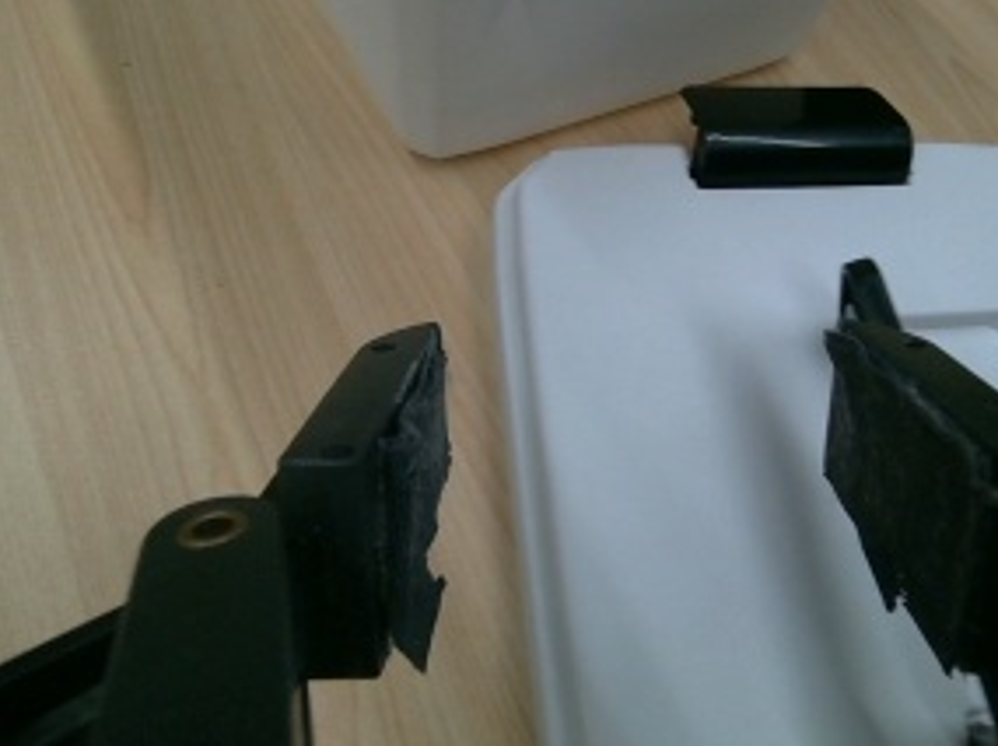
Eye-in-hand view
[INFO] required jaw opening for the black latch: 1.2in
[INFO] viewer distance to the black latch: 8.5in
